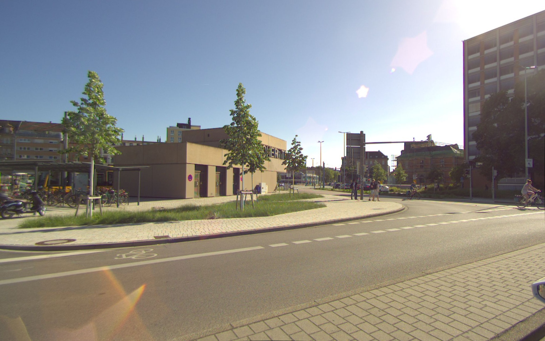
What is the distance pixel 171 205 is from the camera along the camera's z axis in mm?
17973

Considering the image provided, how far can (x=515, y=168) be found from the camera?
1739 inches

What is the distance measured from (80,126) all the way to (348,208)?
12556mm

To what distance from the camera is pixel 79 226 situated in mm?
9024

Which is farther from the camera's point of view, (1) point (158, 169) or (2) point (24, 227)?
(1) point (158, 169)

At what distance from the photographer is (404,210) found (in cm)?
1411

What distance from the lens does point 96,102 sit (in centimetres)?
1138

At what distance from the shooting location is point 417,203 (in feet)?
61.4

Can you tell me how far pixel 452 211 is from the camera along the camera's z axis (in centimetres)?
1356

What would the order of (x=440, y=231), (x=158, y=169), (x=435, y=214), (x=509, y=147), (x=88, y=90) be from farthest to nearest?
(x=509, y=147), (x=158, y=169), (x=435, y=214), (x=88, y=90), (x=440, y=231)

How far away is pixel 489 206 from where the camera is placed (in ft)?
54.5

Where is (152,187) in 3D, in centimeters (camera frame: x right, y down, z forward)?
(-1082, 122, 2469)

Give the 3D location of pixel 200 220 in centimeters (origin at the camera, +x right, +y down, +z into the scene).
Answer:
(-269, 169, 1014)

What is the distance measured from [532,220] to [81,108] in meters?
17.6

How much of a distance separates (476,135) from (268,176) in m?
36.1

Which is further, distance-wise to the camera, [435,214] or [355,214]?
[435,214]

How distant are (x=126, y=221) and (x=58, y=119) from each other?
4660 millimetres

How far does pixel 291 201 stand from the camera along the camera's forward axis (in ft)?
58.5

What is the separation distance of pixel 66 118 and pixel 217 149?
54.2ft

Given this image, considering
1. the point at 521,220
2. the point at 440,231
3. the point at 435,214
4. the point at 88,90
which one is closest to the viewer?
the point at 440,231

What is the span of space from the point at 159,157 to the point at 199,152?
3.43 m

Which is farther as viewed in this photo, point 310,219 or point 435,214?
point 435,214

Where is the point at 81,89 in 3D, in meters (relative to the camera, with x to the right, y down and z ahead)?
(-7.76, -3.21, 11.21)
